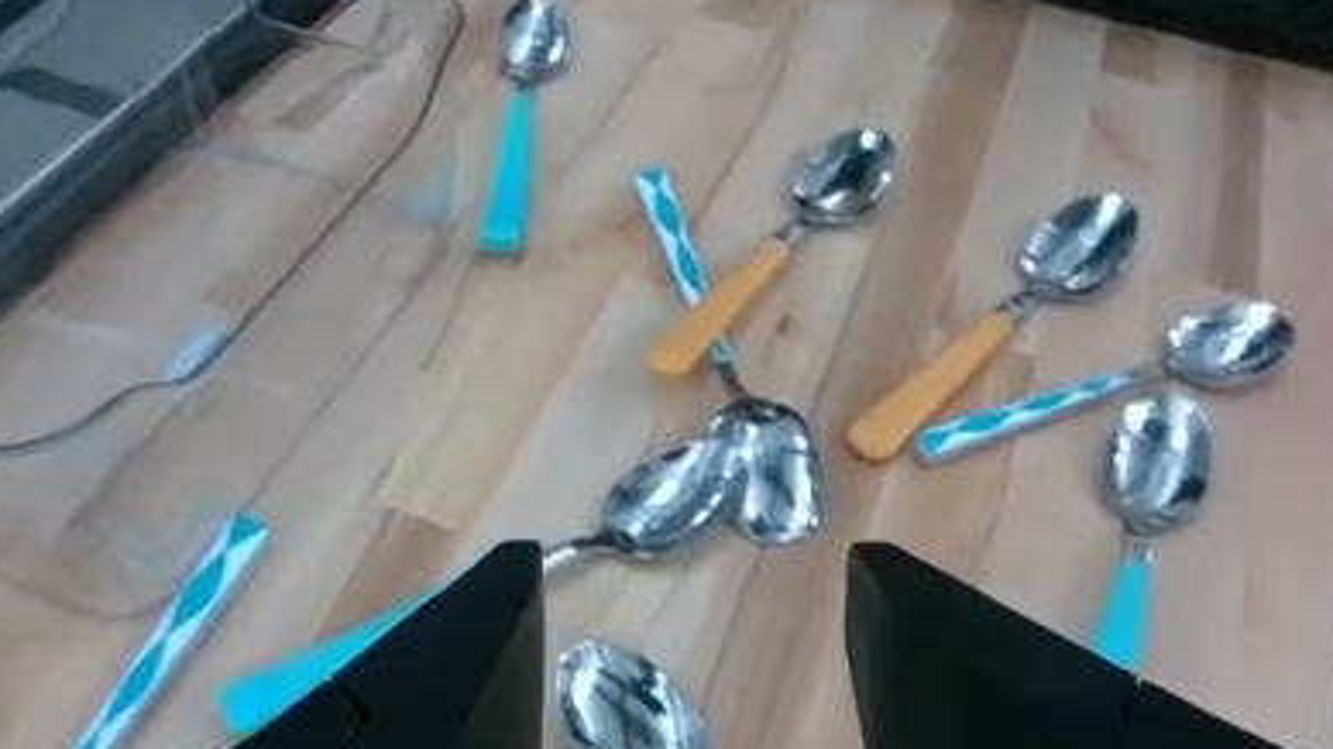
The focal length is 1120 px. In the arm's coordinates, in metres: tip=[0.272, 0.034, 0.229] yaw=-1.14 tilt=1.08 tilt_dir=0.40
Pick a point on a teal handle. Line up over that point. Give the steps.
Teal handle: at (503, 231)
Going straight down, the gripper lands: below the image
Gap right in the image: about -0.038 m
Gap up in the image: about 0.318 m
Image right, in the arm's axes = (cos(yaw), sin(yaw)) = (cos(-1.14), sin(-1.14)) = (0.418, -0.909)
Image up, in the arm's axes = (-sin(yaw), cos(yaw)) = (0.909, 0.418)
Move = gap right * image right + gap up * image up = -0.038 * (0.418, -0.909) + 0.318 * (0.909, 0.418) = (0.273, 0.167) m
Target = tip + move = (0.272, 0.034) + (0.273, 0.167) = (0.545, 0.201) m
Length of the move = sqrt(0.273^2 + 0.167^2) = 0.320 m
Lined up already (within 0.02 m)? 0.320 >= 0.02, so no
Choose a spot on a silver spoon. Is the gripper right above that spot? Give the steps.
Silver spoon: at (1228, 341)
Going straight down, the gripper lands: below the image
Gap right in the image: about 0.263 m
Gap up in the image: about 0.264 m
Image right, in the arm's axes = (cos(yaw), sin(yaw)) = (cos(-1.14), sin(-1.14)) = (0.418, -0.909)
Image up, in the arm's axes = (-sin(yaw), cos(yaw)) = (0.909, 0.418)
Move = gap right * image right + gap up * image up = 0.263 * (0.418, -0.909) + 0.264 * (0.909, 0.418) = (0.350, -0.129) m
Target = tip + move = (0.272, 0.034) + (0.350, -0.129) = (0.622, -0.095) m
Length of the move = sqrt(0.350^2 + (-0.129)^2) = 0.373 m
Lined up (within 0.02 m)? 0.373 >= 0.02, so no
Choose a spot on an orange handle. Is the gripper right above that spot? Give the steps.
Orange handle: at (877, 434)
Going straight down, the gripper lands: below the image
Gap right in the image: about 0.111 m
Gap up in the image: about 0.216 m
Image right, in the arm's axes = (cos(yaw), sin(yaw)) = (cos(-1.14), sin(-1.14)) = (0.418, -0.909)
Image up, in the arm's axes = (-sin(yaw), cos(yaw)) = (0.909, 0.418)
Move = gap right * image right + gap up * image up = 0.111 * (0.418, -0.909) + 0.216 * (0.909, 0.418) = (0.243, -0.011) m
Target = tip + move = (0.272, 0.034) + (0.243, -0.011) = (0.515, 0.023) m
Length of the move = sqrt(0.243^2 + (-0.011)^2) = 0.243 m
Lined up (within 0.02 m)? 0.243 >= 0.02, so no
